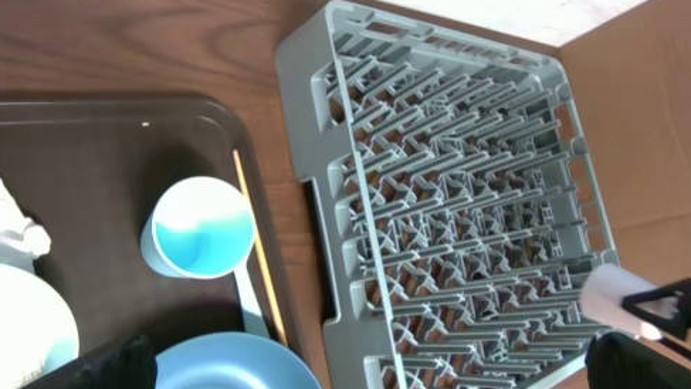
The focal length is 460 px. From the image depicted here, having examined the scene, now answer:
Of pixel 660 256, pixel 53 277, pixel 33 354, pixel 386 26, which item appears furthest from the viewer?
pixel 660 256

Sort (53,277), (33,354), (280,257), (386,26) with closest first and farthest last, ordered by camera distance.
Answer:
(33,354), (53,277), (280,257), (386,26)

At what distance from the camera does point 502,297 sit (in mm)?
642

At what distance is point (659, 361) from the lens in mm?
73

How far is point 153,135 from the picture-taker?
0.43 meters

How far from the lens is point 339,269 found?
453 mm

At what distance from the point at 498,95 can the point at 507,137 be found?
0.07m

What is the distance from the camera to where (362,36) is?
530 mm

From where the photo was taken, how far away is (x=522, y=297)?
663mm

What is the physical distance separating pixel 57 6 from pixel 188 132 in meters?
0.15

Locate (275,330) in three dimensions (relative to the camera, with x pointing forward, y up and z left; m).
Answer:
(0.444, -0.129, 0.066)

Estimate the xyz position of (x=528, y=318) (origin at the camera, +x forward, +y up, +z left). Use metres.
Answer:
(0.631, -0.175, -0.257)

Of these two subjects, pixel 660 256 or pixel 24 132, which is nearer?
pixel 24 132

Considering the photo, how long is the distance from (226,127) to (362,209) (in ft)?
0.53

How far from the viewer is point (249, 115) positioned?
1.622ft

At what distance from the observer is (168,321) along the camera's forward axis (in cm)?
39.7

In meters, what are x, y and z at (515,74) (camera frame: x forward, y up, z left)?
(0.709, 0.189, -0.268)

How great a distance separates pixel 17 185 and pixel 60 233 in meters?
0.05

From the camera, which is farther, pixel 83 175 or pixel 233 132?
pixel 233 132

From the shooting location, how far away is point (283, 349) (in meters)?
0.40

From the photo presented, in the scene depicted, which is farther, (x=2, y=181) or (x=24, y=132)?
(x=24, y=132)

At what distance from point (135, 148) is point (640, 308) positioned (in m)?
0.54

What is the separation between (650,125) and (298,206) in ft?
2.31
